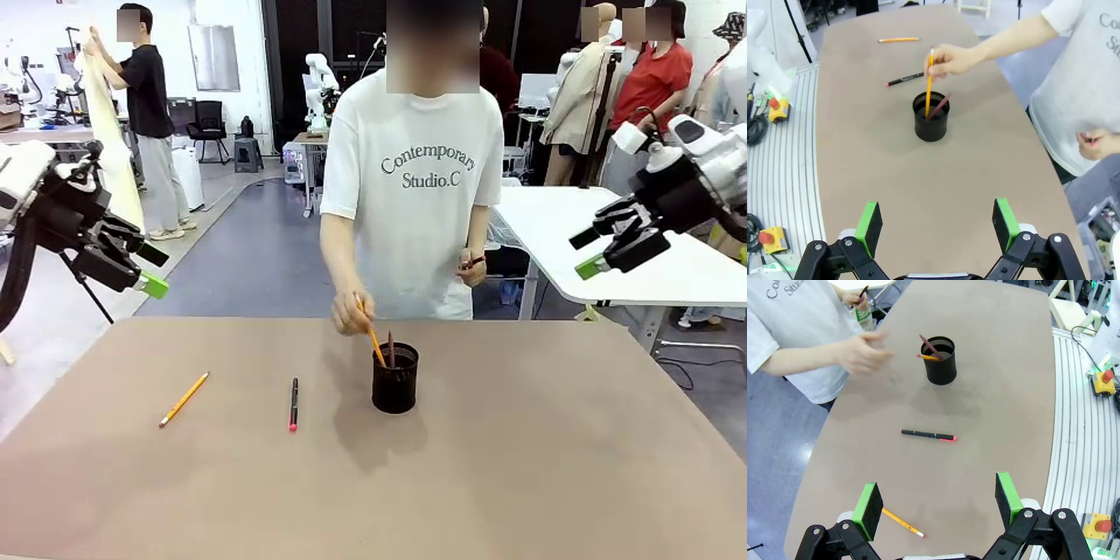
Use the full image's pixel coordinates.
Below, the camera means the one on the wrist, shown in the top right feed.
depth from camera for the dark-red pen located at column 939, row 105
=> That's 47.4 centimetres.
Which is at a greater distance from the camera, pixel column 983, row 150 or pixel column 951, row 246?
=> It's pixel column 983, row 150.
Is pixel column 758, row 91 less than 40 centimetres away from where the picture was taken? True or false?
=> false
